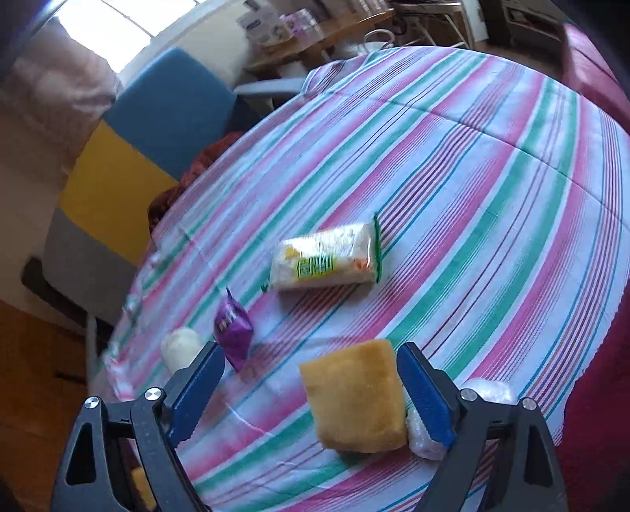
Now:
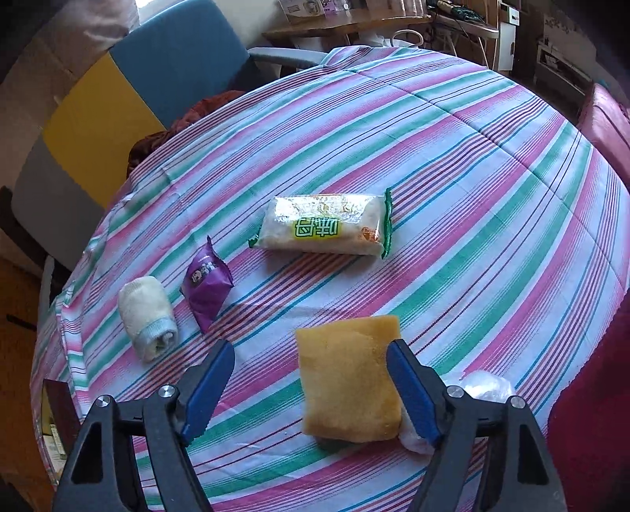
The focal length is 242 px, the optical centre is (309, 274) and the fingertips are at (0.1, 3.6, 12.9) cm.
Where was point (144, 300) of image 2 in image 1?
[184, 349]
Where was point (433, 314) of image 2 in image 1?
[433, 325]
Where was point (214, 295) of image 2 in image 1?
[240, 339]
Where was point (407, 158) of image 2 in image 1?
[392, 174]
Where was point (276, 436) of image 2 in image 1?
[306, 453]
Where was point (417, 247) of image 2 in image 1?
[412, 263]
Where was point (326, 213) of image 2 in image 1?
[321, 251]
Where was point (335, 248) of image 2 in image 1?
[335, 281]
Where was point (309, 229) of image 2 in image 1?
[308, 269]
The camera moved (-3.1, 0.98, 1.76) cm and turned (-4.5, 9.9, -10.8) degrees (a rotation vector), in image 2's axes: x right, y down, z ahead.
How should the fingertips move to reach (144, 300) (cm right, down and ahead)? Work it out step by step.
Same point in image 1: (184, 349)
Lens distortion: too large to triangulate
Depth: about 17.5 cm
Right of the camera: about -14.4 cm
Down from the camera: about 2.2 cm
From the fingertips = (right, down, depth) - fingertips = (-14.4, 2.2, 17.5) - (0.1, 3.6, 12.9) = (-14.5, -1.4, 4.6) cm
Between the fingers? no
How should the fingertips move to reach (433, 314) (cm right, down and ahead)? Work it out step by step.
Same point in image 1: (433, 325)
Lens distortion: large, but it has little effect on this depth
Corrected for the turn = (433, 325) rotated by (4.5, -9.9, 10.8) degrees = (374, 320)
Disparity in x = 374 - 433 = -59 px
Pixels from centre = 374 - 309 = 65 px
Depth = (focal length * move right - pixels from centre * move ahead) / disparity = (242 * (-3.1) - 65 * 1.76) / (-59) = (-750.2 - 114.4) / (-59) = -864.6 / (-59) = 14.7 cm
Right of the camera: about 8.4 cm
Down from the camera: about 2.6 cm
From the fingertips = (right, down, depth) - fingertips = (8.4, 2.6, 14.7) - (0.1, 3.6, 12.9) = (8.3, -1.0, 1.8) cm
Between the fingers? no
